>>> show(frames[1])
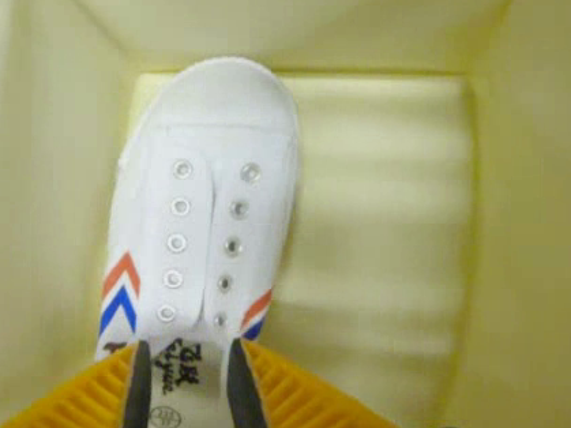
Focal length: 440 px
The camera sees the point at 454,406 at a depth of 0.189 metres.
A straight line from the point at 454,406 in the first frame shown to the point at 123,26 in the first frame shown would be 0.263 metres long.
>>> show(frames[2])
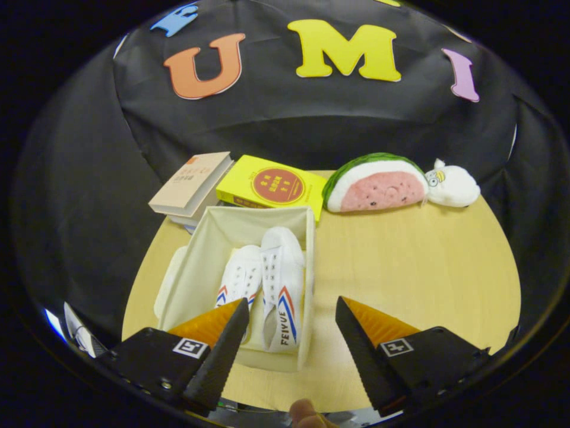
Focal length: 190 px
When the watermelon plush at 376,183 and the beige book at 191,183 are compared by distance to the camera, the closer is the watermelon plush.
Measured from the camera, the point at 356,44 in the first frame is 0.185 metres away.
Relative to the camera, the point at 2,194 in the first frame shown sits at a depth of 0.129 metres.
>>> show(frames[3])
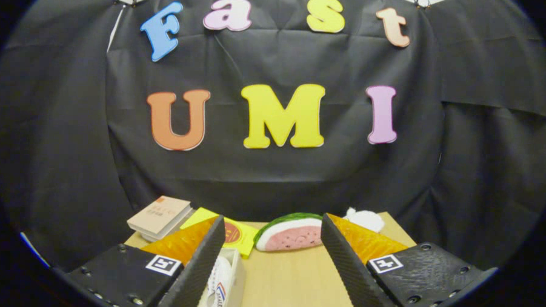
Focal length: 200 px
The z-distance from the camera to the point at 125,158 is 0.822 metres.
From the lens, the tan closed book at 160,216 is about 0.618 metres away.
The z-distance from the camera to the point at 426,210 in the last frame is 0.830 metres.
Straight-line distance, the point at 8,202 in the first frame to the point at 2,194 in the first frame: 0.006 metres.
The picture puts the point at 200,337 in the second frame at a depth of 0.078 metres.
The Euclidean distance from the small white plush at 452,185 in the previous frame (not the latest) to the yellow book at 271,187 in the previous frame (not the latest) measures 0.494 metres.
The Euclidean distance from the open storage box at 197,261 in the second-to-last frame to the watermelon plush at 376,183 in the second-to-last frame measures 0.407 metres.
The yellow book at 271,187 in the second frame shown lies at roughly 0.460 metres from the camera.
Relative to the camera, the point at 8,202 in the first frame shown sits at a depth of 0.133 metres.
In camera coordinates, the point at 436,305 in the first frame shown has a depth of 0.207 metres.
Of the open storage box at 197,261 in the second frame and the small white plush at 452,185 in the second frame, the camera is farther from the small white plush.
